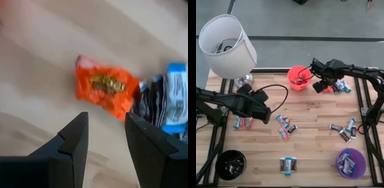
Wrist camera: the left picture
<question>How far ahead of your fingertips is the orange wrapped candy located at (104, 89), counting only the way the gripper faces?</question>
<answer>~7.9 cm.</answer>
